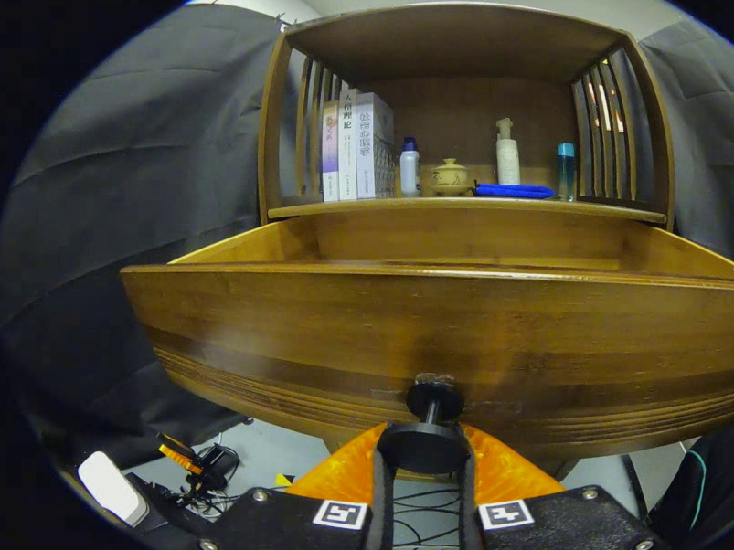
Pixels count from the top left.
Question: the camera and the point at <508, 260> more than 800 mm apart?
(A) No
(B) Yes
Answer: (A) No

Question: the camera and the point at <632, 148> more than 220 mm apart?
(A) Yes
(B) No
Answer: (A) Yes

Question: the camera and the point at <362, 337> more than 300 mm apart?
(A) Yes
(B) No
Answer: (B) No

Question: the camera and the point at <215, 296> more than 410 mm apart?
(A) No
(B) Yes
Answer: (A) No

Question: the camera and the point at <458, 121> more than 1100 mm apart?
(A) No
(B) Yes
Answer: (A) No

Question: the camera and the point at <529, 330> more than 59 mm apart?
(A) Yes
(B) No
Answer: (A) Yes

